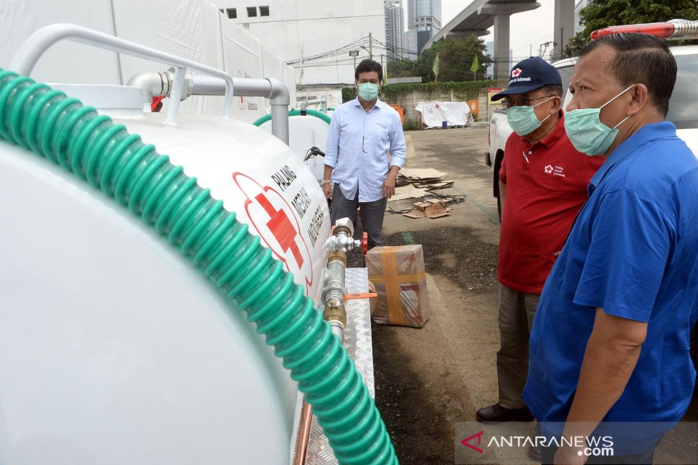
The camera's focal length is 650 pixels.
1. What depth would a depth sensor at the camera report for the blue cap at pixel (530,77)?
7.4 feet
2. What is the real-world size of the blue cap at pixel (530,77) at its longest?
0.8 feet
